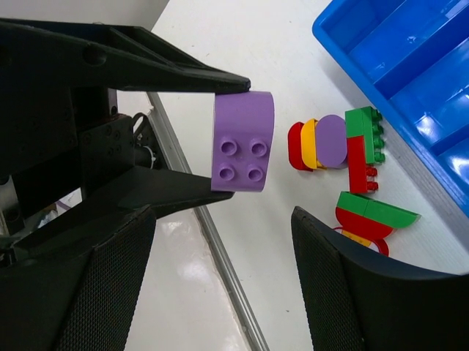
To nest the purple lego at (243, 129) onto the green brick at (352, 202), which horizontal direction must the purple lego at (243, 129) move as the camera sees it: right or left? Right
Suppose a light puff of air blows the purple lego at (243, 129) slightly toward the camera's left. Do the purple lego at (243, 129) and the green brick at (352, 202) end up closer together or further apart? Further apart
If a ripple spread out evenly in all directions from the camera, which object would it pass first, the green brick at (352, 202) or the purple lego at (243, 129)? The purple lego
